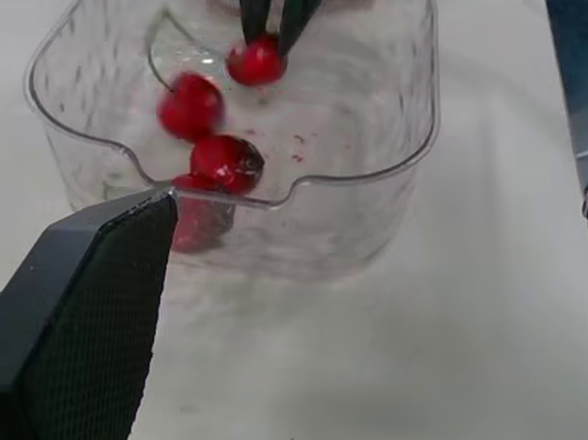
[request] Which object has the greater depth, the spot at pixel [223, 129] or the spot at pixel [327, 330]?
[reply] The spot at pixel [223, 129]
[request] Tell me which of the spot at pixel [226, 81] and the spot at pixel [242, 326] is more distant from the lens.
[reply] The spot at pixel [226, 81]
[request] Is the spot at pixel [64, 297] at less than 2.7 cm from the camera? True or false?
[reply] False
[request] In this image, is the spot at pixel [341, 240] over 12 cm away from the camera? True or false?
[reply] True
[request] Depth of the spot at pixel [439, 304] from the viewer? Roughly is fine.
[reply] ~25 cm
